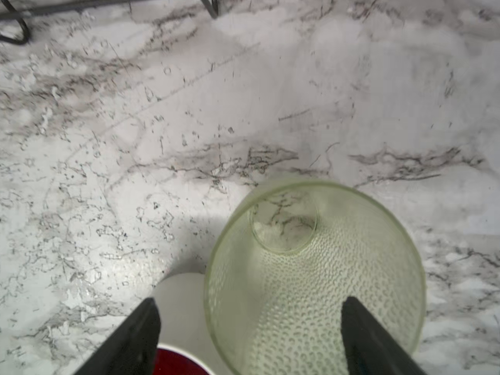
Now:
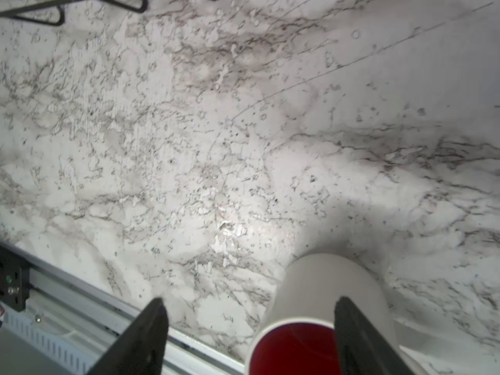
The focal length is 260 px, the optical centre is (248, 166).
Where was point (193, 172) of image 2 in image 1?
[30, 226]
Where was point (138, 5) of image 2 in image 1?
out of view
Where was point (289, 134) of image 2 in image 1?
[125, 167]
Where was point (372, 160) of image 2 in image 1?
[202, 177]
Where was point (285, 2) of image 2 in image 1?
[99, 45]
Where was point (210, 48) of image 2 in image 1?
[28, 92]
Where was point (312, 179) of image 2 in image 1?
[155, 206]
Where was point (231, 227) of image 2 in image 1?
[83, 275]
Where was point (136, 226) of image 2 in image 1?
out of view
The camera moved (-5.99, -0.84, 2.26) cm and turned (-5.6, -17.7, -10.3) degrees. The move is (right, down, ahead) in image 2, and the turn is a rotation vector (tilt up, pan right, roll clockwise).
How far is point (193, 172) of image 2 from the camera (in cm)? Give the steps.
Same point in image 1: (30, 226)
Lens distortion: small
With the camera's turn undone = (30, 226) rotated by (5.6, 17.7, 10.3) degrees = (139, 166)
Disparity in x = 139 - 193 = -54 px
Pixels from centre = 139 - 248 = -109 px
Depth = (focal length * move right - pixels from centre * move ahead) / disparity = (260 * (-5.99) - (-109) * 2.26) / (-54) = (-1557.4 - (-246.34)) / (-54) = -1311.06 / (-54) = 24.3 cm
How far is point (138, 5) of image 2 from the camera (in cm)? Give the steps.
Same point in image 1: out of view, so can't triangulate
Estimated depth: about 24.0 cm
